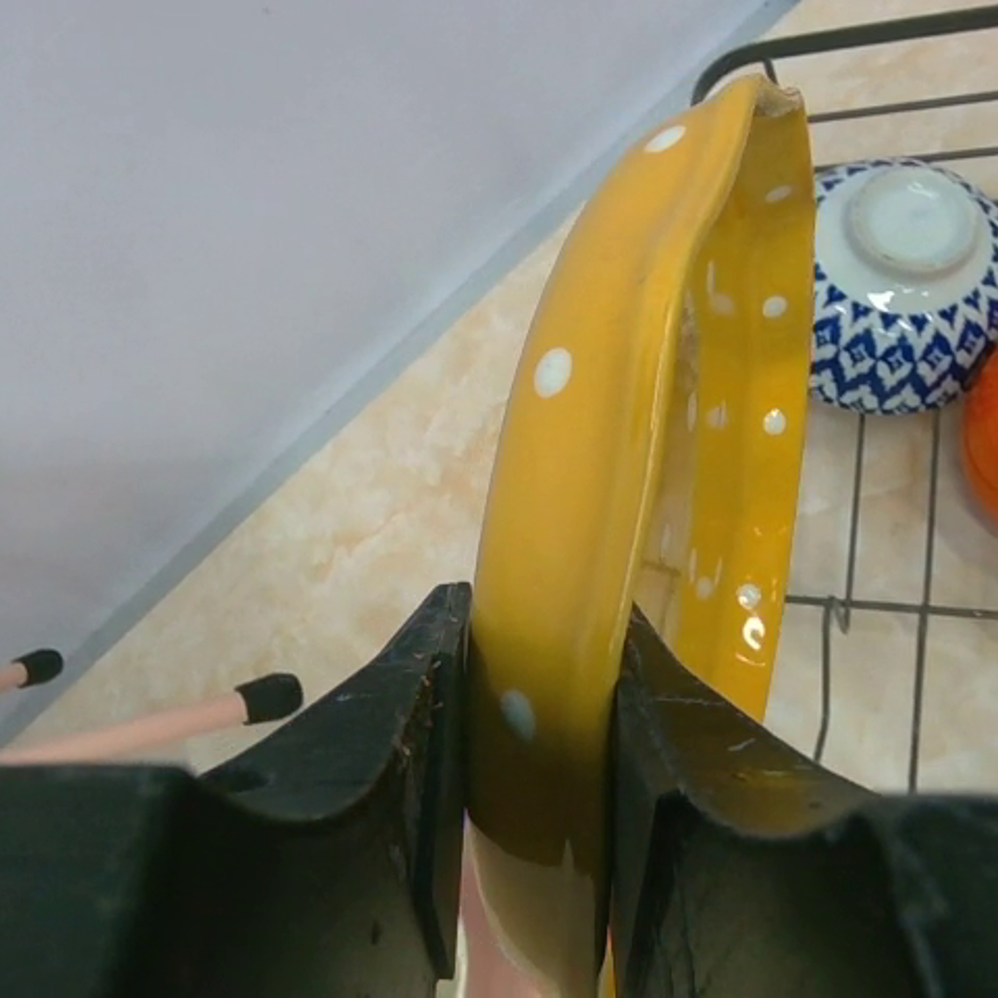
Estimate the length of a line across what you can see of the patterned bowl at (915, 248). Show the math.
Real size ≈ 9.8 cm
Opposite edges: (913, 411), (918, 162)
Apparent size = sqrt((918 - 913)^2 + (411 - 162)^2) = 249 px
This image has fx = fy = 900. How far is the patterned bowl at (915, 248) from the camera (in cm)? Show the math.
Depth = focal length * real size / apparent size = 900 * 9.8 / 249 = 35.4 cm
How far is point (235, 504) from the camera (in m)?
0.553
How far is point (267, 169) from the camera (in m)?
0.438
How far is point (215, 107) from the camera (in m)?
0.402
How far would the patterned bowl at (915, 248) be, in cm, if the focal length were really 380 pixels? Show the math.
Depth = focal length * real size / apparent size = 380 * 9.8 / 249 = 15.0 cm
